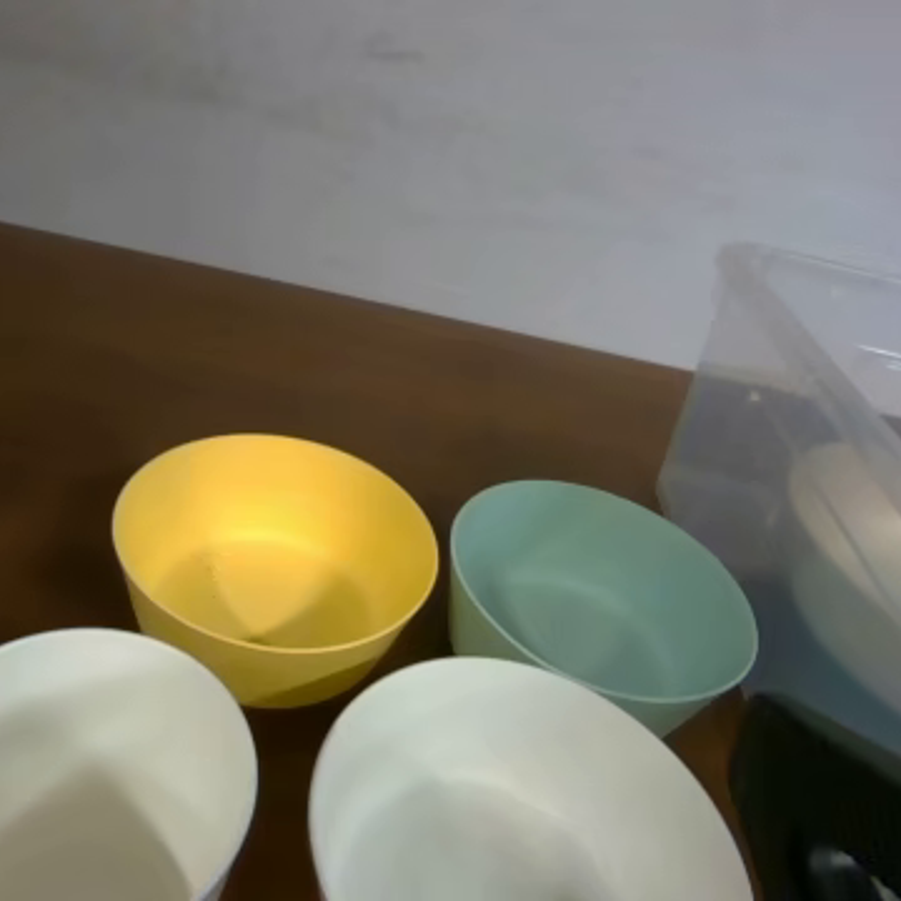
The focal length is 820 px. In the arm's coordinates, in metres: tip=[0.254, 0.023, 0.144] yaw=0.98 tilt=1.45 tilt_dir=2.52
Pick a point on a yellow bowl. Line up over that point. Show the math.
Yellow bowl: pixel (276, 539)
Where the gripper would land: below the picture
Gap right in the picture ≈ -0.004 m
Gap up in the picture ≈ 0.219 m
Picture right, in the arm's axes = (cos(yaw), sin(yaw)) = (cos(0.98), sin(0.98)) = (0.557, 0.830)
Picture up, in the arm's axes = (-sin(yaw), cos(yaw)) = (-0.830, 0.557)
Move = gap right × picture right + gap up × picture up = -0.004 × (0.557, 0.830) + 0.219 × (-0.830, 0.557) = (-0.184, 0.119) m
Goal = tip + move = (0.254, 0.023) + (-0.184, 0.119) = (0.070, 0.142) m
Distance to move = √((-0.184)² + 0.119²) = 0.219 m
Lined up already (within 0.02 m)? 0.219 ≥ 0.02, so no
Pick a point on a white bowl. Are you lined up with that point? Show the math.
White bowl: pixel (504, 792)
Where the gripper would land: below the picture
Gap right in the picture ≈ 0.081 m
Gap up in the picture ≈ 0.104 m
Picture right, in the arm's axes = (cos(yaw), sin(yaw)) = (cos(0.98), sin(0.98)) = (0.557, 0.830)
Picture up, in the arm's axes = (-sin(yaw), cos(yaw)) = (-0.830, 0.557)
Move = gap right × picture right + gap up × picture up = 0.081 × (0.557, 0.830) + 0.104 × (-0.830, 0.557) = (-0.041, 0.125) m
Goal = tip + move = (0.254, 0.023) + (-0.041, 0.125) = (0.213, 0.148) m
Distance to move = √((-0.041)² + 0.125²) = 0.132 m
Lined up (within 0.02 m)? 0.132 ≥ 0.02, so no
